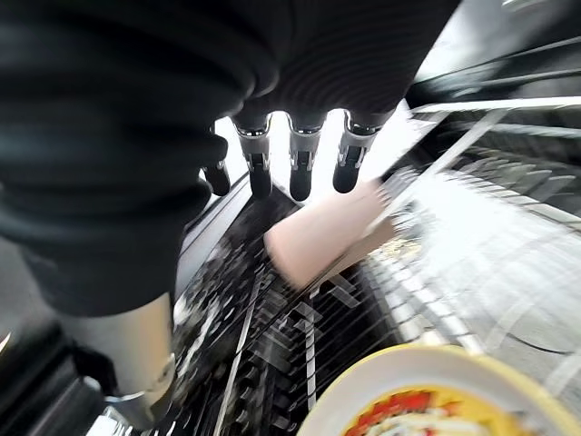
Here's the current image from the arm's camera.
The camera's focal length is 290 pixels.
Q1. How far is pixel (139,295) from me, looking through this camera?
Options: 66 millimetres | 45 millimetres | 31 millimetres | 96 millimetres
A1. 66 millimetres

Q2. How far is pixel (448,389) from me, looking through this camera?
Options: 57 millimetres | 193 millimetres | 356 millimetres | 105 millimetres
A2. 193 millimetres

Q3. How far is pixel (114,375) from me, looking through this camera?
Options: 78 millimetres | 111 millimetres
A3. 78 millimetres

